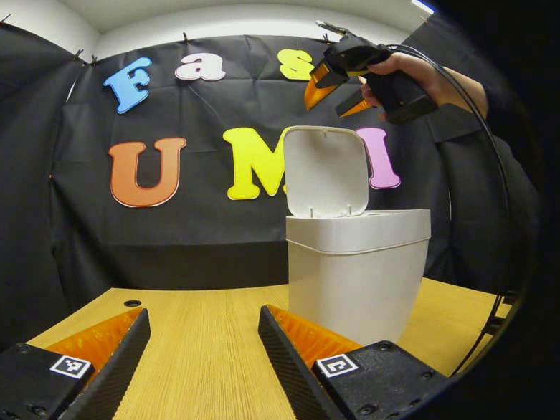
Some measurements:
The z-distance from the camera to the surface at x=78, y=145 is 0.591 metres.
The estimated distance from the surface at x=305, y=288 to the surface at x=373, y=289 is 0.106 metres.
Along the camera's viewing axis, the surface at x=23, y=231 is 0.382 metres out.
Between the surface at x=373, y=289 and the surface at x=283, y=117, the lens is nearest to the surface at x=373, y=289.
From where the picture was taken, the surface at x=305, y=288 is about 0.323 metres away.
